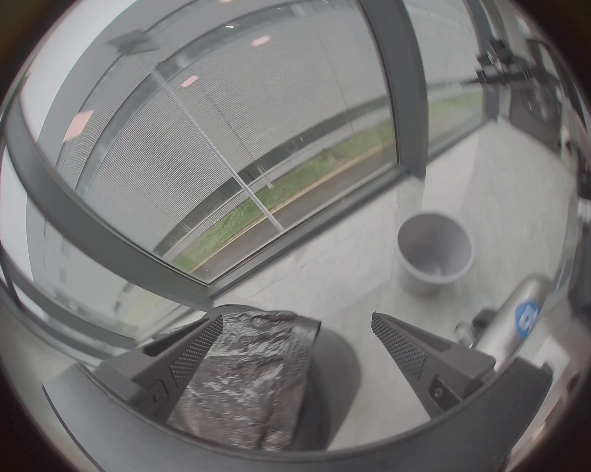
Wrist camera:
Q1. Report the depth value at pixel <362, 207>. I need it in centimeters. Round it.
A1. About 79 cm.

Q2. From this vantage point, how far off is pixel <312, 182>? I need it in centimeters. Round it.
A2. About 72 cm.

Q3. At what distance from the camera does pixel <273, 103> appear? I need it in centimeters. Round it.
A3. About 45 cm.

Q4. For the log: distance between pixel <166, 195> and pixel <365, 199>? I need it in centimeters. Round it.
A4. About 91 cm.

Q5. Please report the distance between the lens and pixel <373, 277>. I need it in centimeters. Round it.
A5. About 58 cm.

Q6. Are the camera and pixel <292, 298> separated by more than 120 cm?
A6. No.

